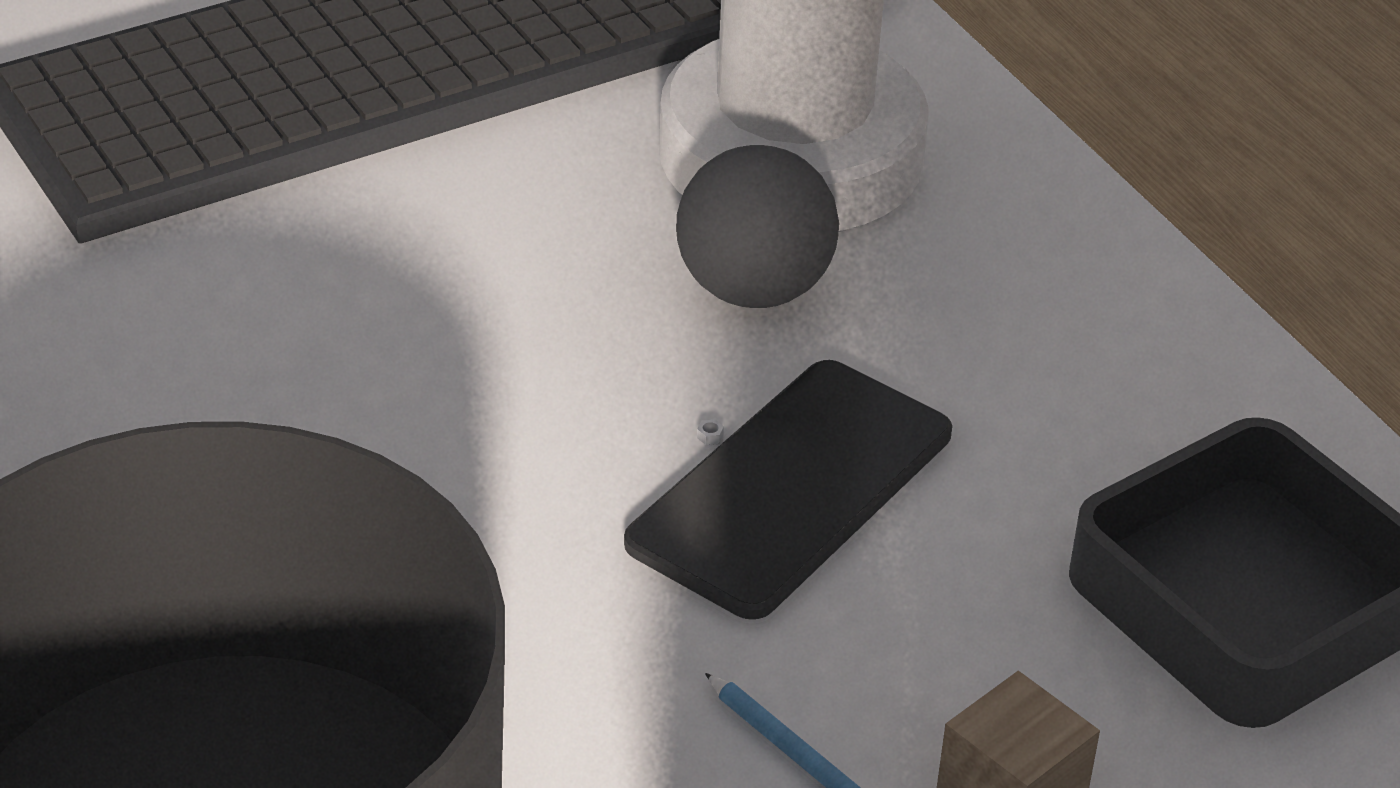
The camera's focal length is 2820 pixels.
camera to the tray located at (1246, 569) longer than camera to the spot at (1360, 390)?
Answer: No.
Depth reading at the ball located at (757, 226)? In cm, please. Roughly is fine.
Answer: 116 cm.
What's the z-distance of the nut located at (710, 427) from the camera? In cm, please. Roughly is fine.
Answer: 115 cm.
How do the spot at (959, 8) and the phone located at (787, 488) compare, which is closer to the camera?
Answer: The phone located at (787, 488).
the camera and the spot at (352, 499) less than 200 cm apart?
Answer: Yes.
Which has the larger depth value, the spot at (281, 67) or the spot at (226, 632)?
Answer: The spot at (281, 67).
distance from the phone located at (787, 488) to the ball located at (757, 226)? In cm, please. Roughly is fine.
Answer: 12 cm.
